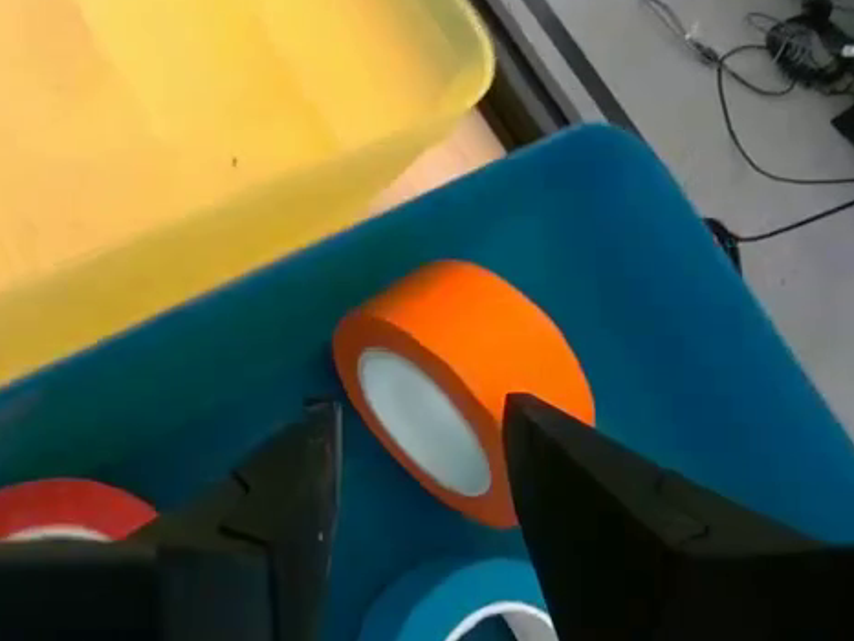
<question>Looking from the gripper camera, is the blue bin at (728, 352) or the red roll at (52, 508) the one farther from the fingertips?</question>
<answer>The blue bin</answer>
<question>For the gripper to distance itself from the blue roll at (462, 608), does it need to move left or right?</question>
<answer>Left</answer>
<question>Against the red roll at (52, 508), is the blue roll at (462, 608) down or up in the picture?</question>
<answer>Down</answer>
